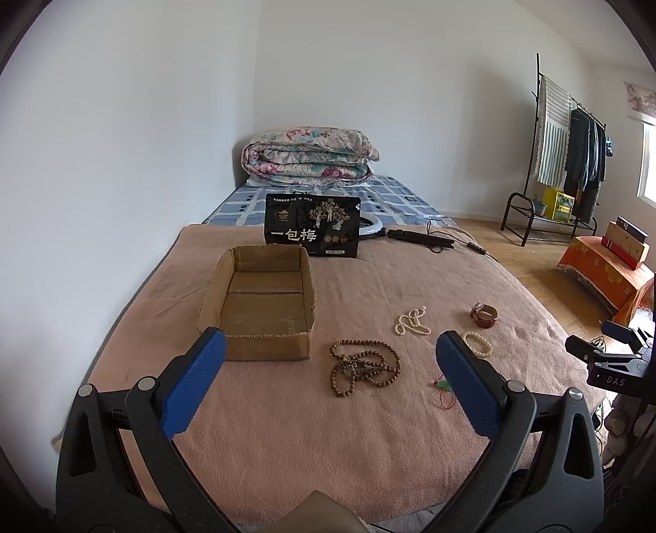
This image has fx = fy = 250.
**Question:** please estimate depth for point (516, 197)
No need to be exact. Answer in a sentence.
**Answer:** From where the picture was taken, point (516, 197) is about 172 centimetres away.

**Question:** Where along the depth axis is point (390, 454), counting from the camera? No need to be exact. Answer in a sentence.
**Answer:** From where the picture was taken, point (390, 454) is about 23 centimetres away.

**Question:** depth from camera for point (192, 304)
No need to be exact. Answer in a sentence.
**Answer:** As far as I can tell, point (192, 304) is 44 centimetres from the camera.

**Question:** I want the one farther from the camera, point (288, 107) or point (329, 336). Answer in a sentence.
**Answer:** Ranking point (288, 107) and point (329, 336) by depth, the farther comes out as point (288, 107).

**Question:** Compare the depth of point (339, 187) and point (130, 372). Which is farther? Answer in a sentence.
**Answer:** For point (339, 187) versus point (130, 372), the deeper object is point (339, 187).

